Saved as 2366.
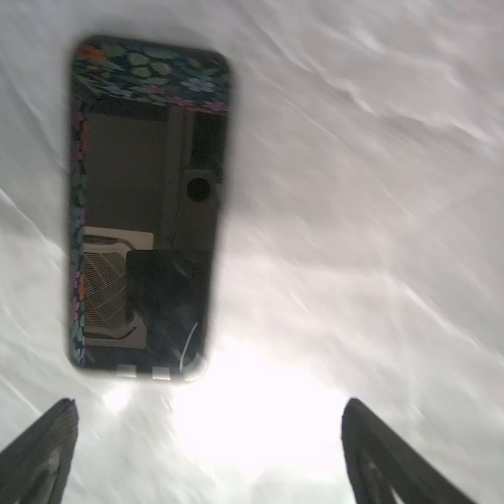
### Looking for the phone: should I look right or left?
Left.

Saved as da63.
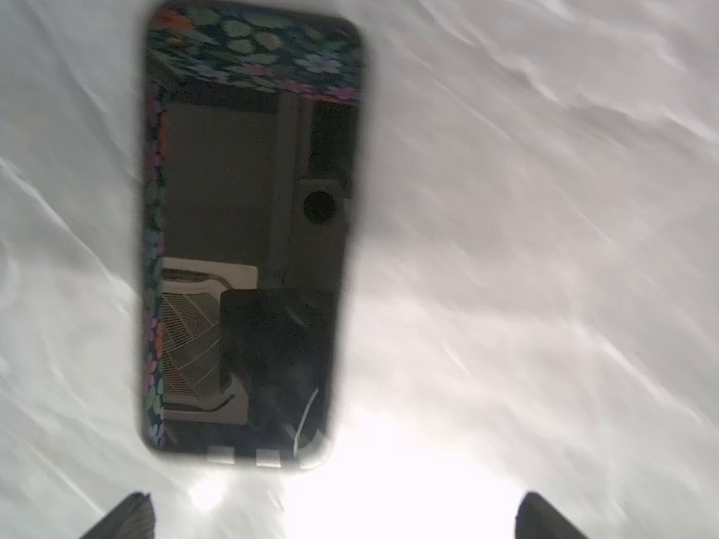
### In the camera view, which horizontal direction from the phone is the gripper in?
Right.

